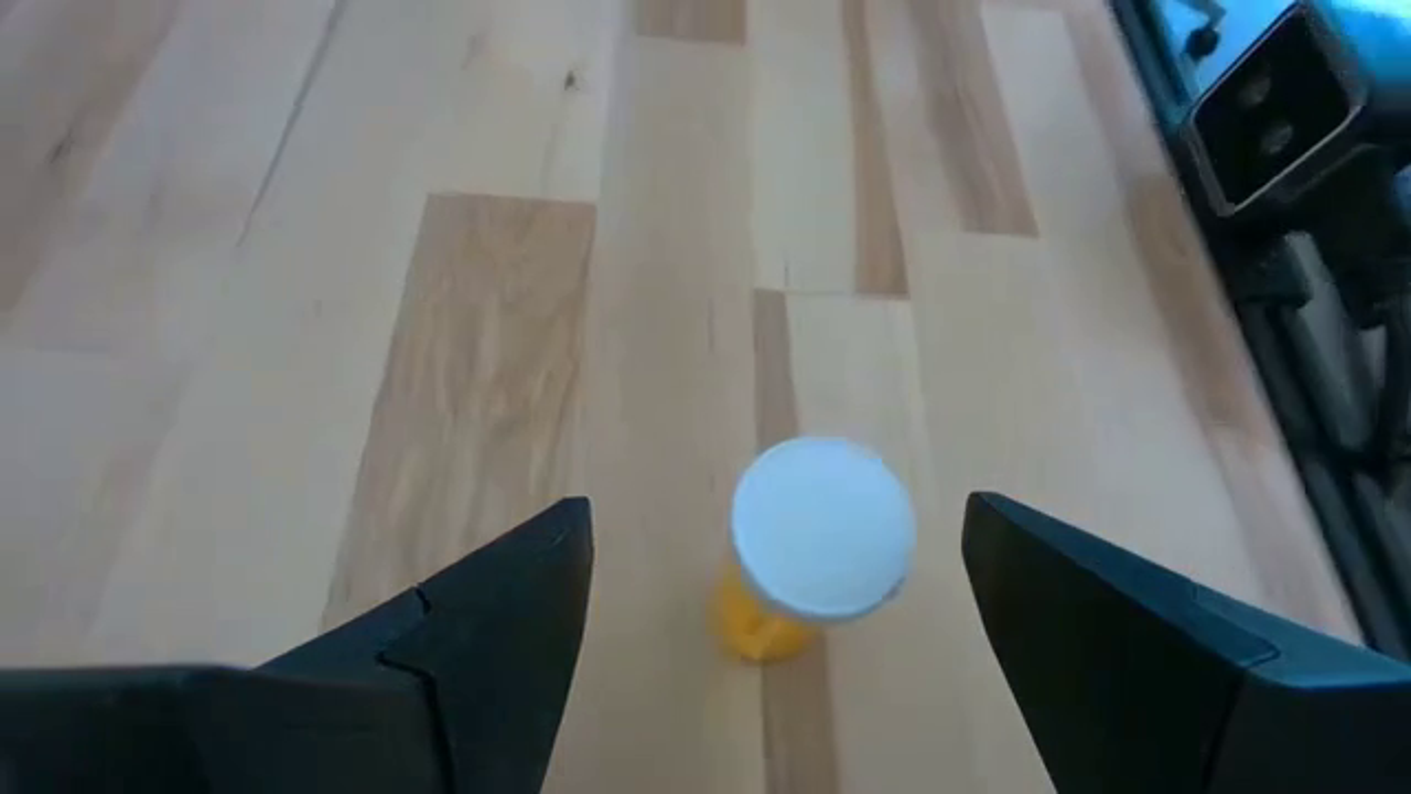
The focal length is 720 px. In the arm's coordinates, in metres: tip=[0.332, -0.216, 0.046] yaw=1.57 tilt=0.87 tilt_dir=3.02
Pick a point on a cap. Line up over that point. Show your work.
Cap: at (823, 526)
Where the gripper would land: (778, 528)
Offset right in the picture ~ 0.004 m
Offset up in the picture ~ -0.003 m
Picture right, in the arm's axes = (cos(yaw), sin(yaw)) = (cos(1.57), sin(1.57)) = (0.001, 1.000)
Picture up, in the arm's axes = (-sin(yaw), cos(yaw)) = (-1.000, 0.001)
Move = offset right * picture right + offset up * picture up = 0.004 * (0.001, 1.000) + (-0.003) * (-1.000, 0.001) = (0.003, 0.004) m
Goal = tip + move = (0.332, -0.216) + (0.003, 0.004) = (0.335, -0.212) m
Distance to move = sqrt(0.003**2 + 0.004**2) = 0.005 m
Lined up before the move (within 0.02 m)? 0.005 < 0.02, so yes
